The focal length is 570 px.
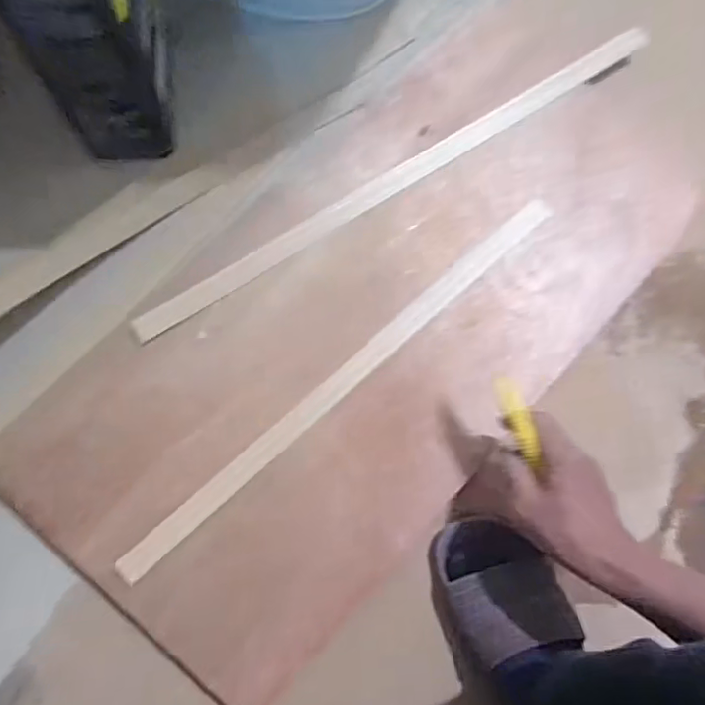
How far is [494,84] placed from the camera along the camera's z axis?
592 mm

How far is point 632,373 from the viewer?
59.5 centimetres

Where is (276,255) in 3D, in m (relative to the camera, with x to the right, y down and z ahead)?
(-0.073, -0.093, 0.546)

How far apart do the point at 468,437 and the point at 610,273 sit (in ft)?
0.747

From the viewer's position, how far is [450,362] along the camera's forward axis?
550 mm

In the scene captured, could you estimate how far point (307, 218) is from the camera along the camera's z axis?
1.859ft

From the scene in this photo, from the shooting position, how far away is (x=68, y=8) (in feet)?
1.424

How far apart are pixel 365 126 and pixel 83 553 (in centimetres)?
48.0

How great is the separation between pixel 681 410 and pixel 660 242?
0.581ft

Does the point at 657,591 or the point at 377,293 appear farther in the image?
the point at 377,293

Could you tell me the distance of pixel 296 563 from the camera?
1.737 feet

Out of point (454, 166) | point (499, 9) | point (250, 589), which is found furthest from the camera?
point (499, 9)

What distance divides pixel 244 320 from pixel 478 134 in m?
0.304

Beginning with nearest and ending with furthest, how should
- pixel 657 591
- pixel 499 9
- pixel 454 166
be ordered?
pixel 657 591
pixel 454 166
pixel 499 9

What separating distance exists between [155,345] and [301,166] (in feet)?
0.754

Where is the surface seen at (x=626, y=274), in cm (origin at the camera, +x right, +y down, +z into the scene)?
(28.3, -8.0, 58.8)

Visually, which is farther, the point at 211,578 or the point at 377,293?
the point at 377,293

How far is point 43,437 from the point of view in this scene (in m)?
0.506

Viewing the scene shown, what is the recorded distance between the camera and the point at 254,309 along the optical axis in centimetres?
53.5

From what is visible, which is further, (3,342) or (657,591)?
(3,342)

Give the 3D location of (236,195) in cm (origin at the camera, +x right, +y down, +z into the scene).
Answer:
(-11.9, -16.0, 58.0)

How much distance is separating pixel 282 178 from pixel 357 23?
0.205 metres

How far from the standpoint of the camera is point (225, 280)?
1.777 feet
